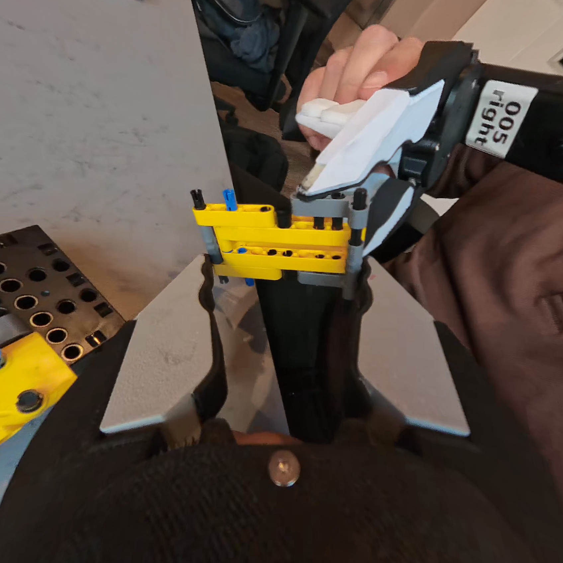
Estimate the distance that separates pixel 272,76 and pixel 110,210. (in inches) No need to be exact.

Approx. 36 inches

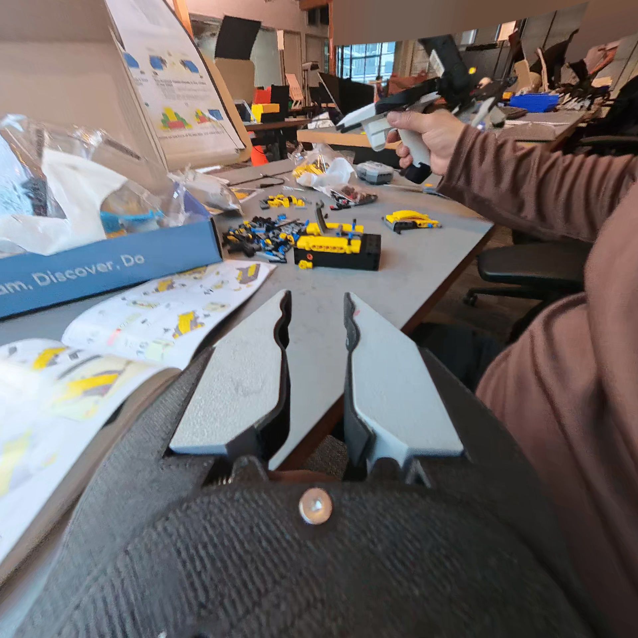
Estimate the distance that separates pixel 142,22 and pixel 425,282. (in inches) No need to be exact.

Approx. 30 inches

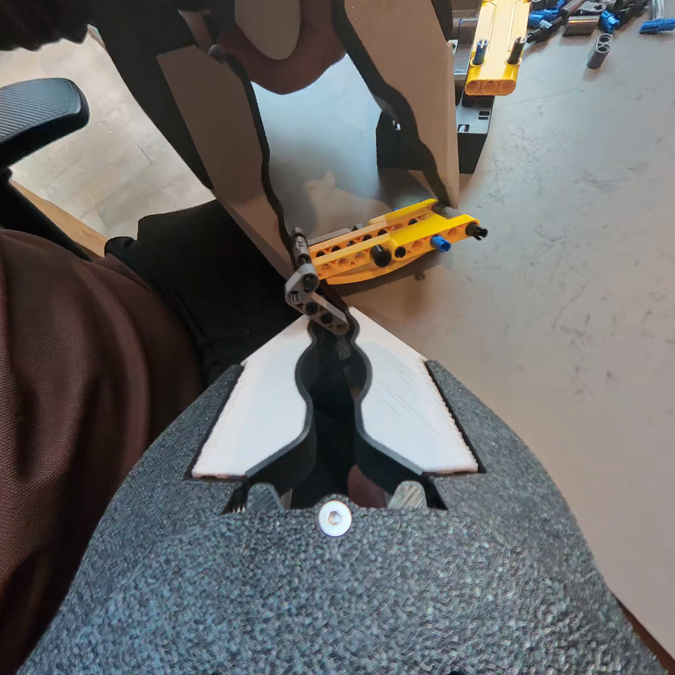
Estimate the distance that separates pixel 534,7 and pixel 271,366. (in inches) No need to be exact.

Approx. 11 inches

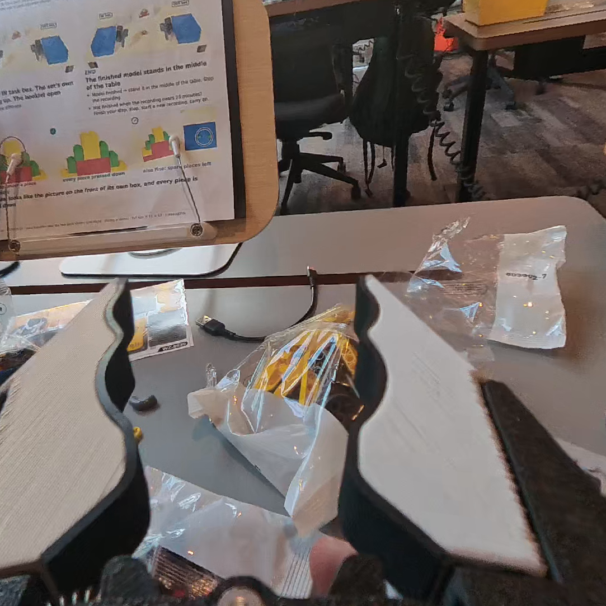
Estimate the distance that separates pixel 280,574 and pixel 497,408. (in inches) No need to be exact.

Approx. 7 inches

